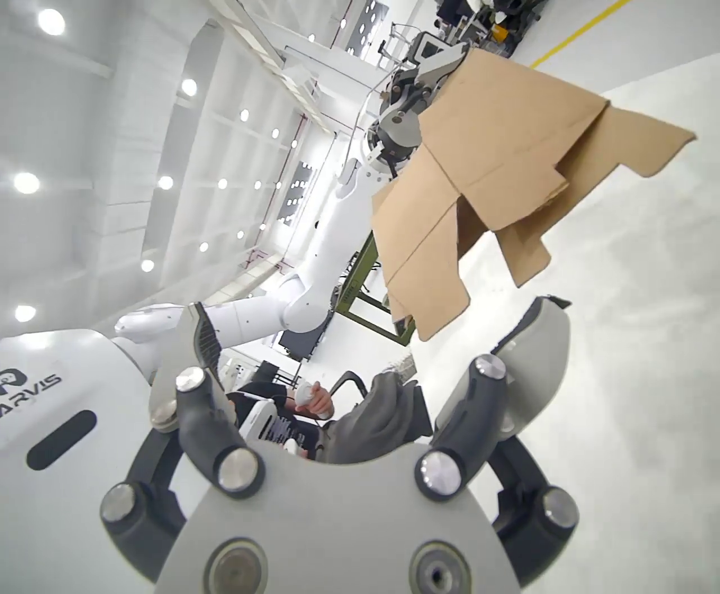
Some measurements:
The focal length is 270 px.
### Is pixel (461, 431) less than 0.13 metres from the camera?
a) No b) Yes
b

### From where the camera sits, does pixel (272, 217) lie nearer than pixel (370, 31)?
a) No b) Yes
a

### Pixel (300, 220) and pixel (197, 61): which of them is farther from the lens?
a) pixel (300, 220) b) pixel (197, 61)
a

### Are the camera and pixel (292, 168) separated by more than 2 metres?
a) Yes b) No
a

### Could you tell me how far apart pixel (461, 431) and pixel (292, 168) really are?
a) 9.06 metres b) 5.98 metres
b

